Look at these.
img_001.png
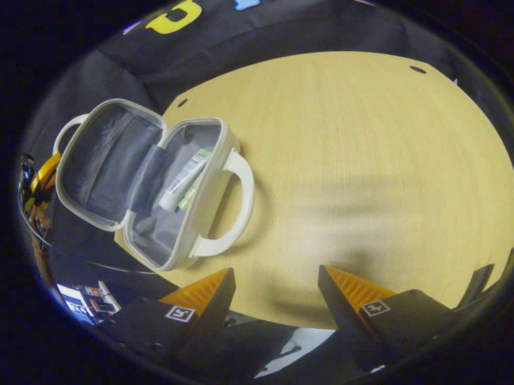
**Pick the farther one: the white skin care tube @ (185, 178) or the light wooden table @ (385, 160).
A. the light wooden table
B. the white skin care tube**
B. the white skin care tube

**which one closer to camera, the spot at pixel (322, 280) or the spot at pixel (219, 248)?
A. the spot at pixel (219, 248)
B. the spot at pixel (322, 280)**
B. the spot at pixel (322, 280)

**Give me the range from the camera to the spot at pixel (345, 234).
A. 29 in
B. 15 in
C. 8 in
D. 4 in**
C. 8 in

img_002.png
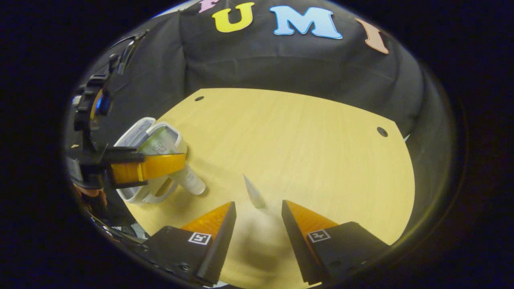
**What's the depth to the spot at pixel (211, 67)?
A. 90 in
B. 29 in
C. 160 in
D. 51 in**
B. 29 in

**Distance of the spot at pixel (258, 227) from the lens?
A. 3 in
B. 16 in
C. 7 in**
C. 7 in

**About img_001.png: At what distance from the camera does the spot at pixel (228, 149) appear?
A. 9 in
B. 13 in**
A. 9 in

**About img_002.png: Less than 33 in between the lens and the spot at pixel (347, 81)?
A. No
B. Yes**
B. Yes

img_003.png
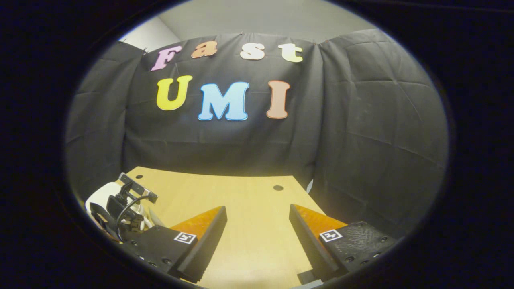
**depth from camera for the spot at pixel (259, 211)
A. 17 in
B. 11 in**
A. 17 in

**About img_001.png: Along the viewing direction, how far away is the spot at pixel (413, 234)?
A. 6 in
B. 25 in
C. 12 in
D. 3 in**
A. 6 in

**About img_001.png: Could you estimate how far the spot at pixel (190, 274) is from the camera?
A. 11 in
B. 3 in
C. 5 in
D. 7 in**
A. 11 in

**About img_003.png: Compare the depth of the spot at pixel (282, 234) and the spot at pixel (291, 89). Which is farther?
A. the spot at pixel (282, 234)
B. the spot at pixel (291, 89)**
B. the spot at pixel (291, 89)

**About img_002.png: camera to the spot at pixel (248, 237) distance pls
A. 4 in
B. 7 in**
B. 7 in

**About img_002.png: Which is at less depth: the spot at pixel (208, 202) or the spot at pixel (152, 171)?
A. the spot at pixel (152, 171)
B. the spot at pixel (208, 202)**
A. the spot at pixel (152, 171)

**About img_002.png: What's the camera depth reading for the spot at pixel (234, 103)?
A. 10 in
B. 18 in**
B. 18 in

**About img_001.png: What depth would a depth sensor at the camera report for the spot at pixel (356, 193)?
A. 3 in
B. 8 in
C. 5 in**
B. 8 in

